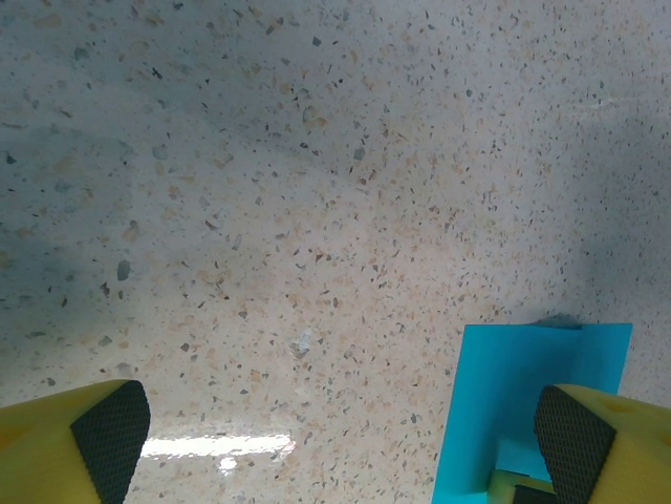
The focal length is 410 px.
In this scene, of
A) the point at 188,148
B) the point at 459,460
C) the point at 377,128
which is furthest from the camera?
the point at 459,460

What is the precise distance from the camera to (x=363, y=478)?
0.561ft

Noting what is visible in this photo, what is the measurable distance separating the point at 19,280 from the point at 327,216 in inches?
3.51

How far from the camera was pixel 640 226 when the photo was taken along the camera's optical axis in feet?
0.914

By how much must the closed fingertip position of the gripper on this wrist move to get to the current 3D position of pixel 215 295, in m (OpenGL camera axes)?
(-0.038, 0.021, -0.033)

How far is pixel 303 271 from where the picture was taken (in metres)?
0.141

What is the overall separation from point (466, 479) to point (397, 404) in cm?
7.4

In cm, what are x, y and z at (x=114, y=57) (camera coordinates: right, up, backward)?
(-5.6, 4.9, -10.3)

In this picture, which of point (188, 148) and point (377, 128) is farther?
point (377, 128)

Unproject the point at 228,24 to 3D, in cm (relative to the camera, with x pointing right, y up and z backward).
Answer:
(-3.1, 6.5, -11.6)

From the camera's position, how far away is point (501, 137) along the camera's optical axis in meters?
0.187

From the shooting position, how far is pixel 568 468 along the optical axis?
0.081 m

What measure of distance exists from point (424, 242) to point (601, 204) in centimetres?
14.7

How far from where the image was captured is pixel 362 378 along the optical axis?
16.3 cm

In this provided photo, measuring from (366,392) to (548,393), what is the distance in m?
0.088

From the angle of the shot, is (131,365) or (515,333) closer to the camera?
(131,365)

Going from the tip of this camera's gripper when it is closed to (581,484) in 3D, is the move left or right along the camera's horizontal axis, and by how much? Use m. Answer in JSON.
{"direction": "right", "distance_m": 0.046}

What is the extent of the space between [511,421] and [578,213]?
123mm

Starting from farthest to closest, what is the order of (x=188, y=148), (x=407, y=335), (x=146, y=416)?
(x=407, y=335) → (x=188, y=148) → (x=146, y=416)

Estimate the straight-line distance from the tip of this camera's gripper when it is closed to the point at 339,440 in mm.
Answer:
79

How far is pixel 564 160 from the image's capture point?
0.713 feet

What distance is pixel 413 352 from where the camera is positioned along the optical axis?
17.6 cm

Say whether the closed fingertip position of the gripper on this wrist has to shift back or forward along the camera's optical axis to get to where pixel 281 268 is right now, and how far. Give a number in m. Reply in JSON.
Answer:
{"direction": "forward", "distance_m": 0.044}

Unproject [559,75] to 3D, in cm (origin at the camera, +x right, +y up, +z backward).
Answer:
(11.3, 8.9, -20.4)

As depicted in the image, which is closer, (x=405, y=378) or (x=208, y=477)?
(x=208, y=477)

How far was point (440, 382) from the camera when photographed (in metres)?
0.189

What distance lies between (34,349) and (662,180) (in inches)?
14.44
